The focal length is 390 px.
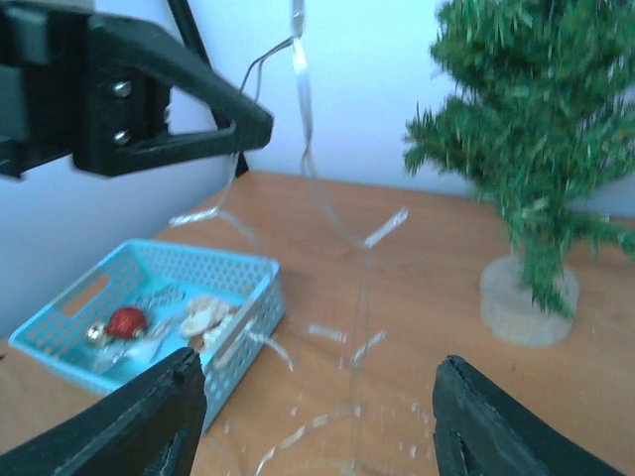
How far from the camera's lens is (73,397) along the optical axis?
48.5cm

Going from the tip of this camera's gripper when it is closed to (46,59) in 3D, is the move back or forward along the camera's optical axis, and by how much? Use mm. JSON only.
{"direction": "forward", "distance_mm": 41}

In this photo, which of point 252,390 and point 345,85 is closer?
point 252,390

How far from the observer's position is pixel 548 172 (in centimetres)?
30.1

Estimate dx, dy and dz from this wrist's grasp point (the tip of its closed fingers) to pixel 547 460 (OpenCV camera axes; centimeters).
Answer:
(3.0, -0.2, -4.3)

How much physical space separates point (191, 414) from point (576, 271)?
0.51 meters

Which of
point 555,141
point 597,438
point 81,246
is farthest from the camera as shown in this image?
point 81,246

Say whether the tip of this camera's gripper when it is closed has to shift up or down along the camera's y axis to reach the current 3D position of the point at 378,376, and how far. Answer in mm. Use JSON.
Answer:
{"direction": "down", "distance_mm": 118}

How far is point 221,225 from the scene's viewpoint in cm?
76.5

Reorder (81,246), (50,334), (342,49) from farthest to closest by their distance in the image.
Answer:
(81,246) → (342,49) → (50,334)

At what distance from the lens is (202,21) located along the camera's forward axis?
797 mm

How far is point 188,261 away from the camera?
567 millimetres

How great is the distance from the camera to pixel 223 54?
0.82 m

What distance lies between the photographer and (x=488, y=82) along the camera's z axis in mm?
272

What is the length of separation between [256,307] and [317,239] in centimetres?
23.2

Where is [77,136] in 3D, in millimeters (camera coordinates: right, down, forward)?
(-103, -43, 165)

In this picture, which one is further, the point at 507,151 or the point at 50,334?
the point at 50,334

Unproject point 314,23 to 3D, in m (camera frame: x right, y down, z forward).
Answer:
(-0.005, -0.361, 0.653)

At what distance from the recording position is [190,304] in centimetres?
56.5

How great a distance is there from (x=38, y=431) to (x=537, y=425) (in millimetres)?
575

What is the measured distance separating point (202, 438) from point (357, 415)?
0.537 ft

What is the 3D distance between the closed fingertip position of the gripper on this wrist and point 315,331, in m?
0.40

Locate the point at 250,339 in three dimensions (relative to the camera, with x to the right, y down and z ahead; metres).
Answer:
(-0.078, 0.121, 0.454)

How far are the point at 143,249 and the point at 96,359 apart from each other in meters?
0.17

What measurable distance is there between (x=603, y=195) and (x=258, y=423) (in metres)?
0.55

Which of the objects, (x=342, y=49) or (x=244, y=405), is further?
(x=342, y=49)

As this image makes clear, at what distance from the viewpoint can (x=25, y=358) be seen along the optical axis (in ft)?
1.86
